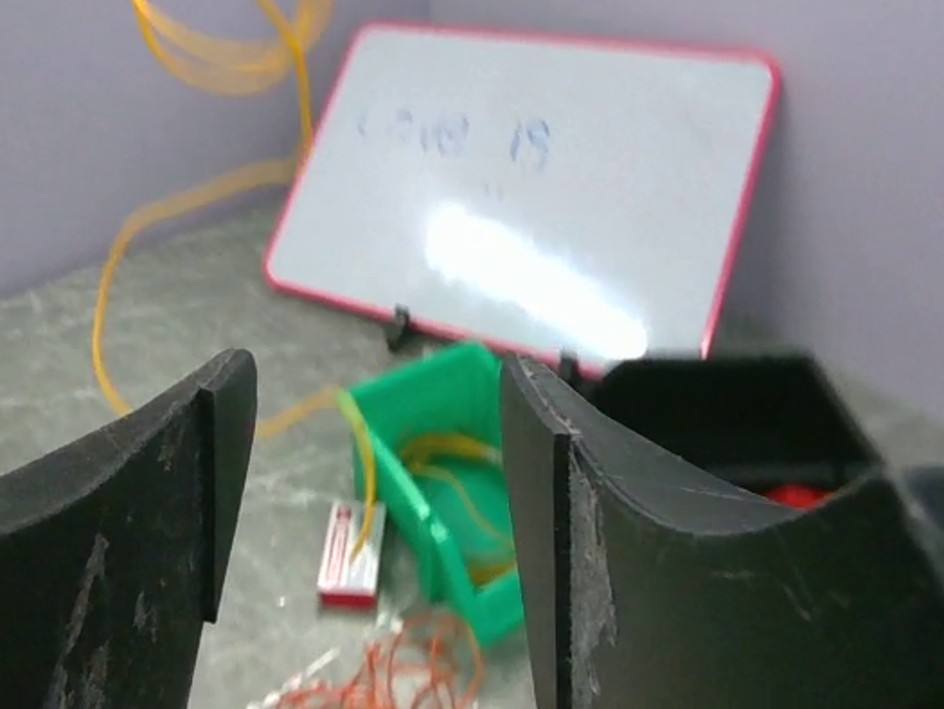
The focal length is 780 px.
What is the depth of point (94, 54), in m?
0.75
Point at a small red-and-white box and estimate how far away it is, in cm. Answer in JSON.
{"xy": [346, 573], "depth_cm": 49.7}
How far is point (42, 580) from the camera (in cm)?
6.3
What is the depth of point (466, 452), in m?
0.58
